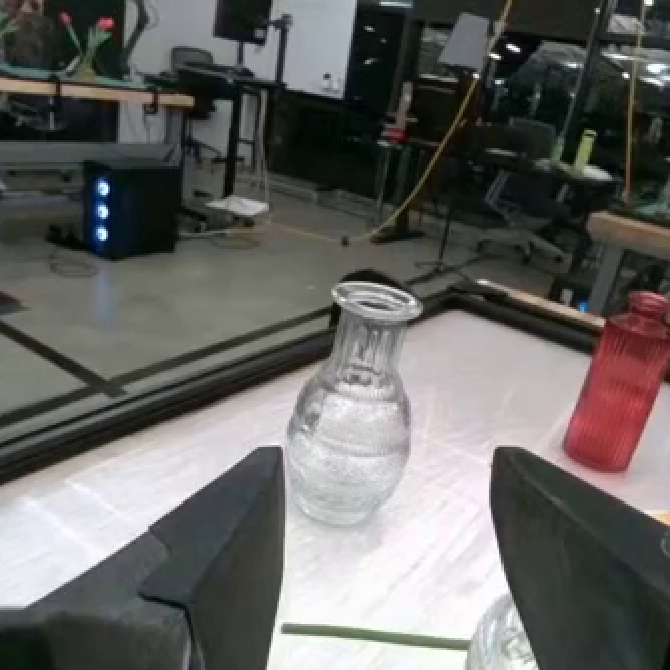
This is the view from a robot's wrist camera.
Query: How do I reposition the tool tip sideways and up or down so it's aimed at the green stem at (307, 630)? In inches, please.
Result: 0.8 in to the left, then 6.4 in down
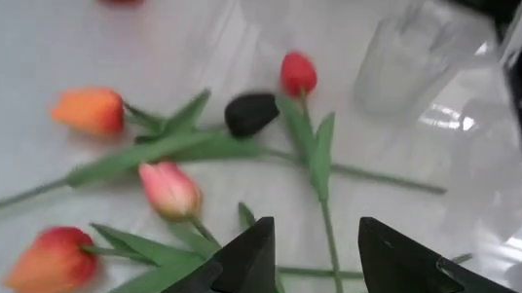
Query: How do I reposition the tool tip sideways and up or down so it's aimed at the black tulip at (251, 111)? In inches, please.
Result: 1.6 in to the left, then 0.8 in up
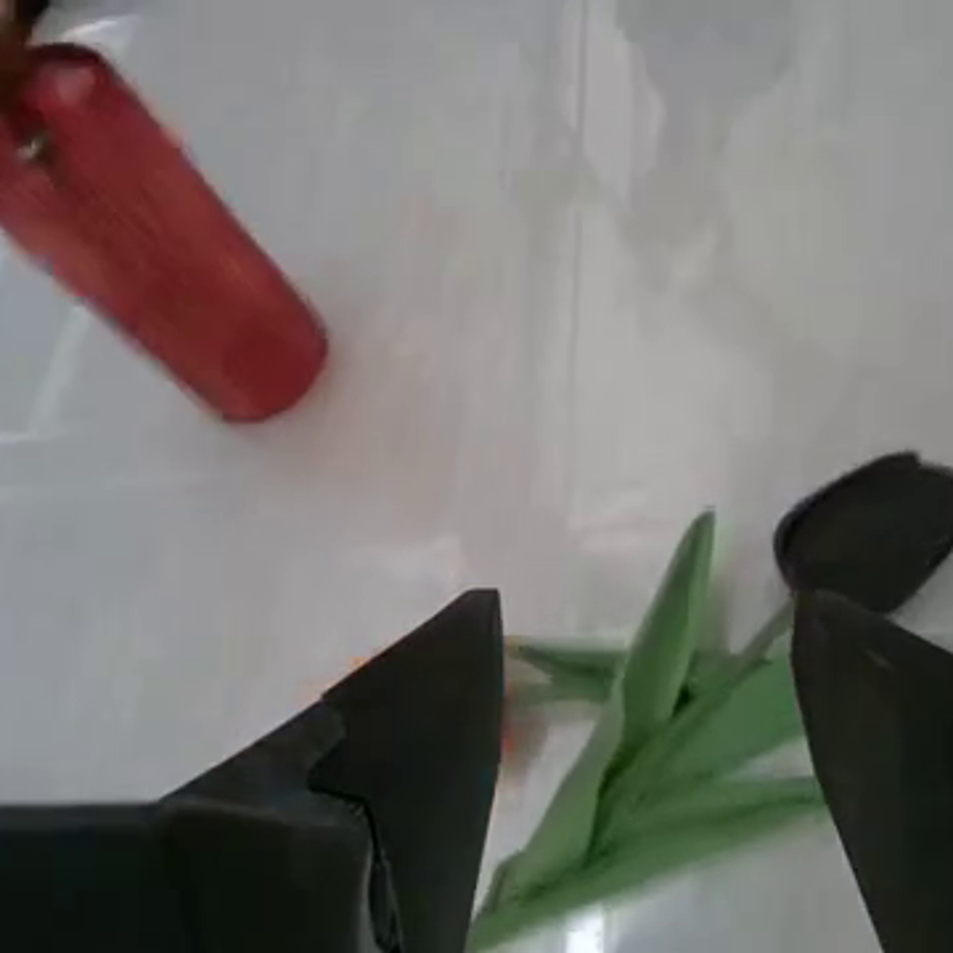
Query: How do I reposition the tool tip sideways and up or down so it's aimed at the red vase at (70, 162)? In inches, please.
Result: 5.3 in to the left, then 2.3 in up
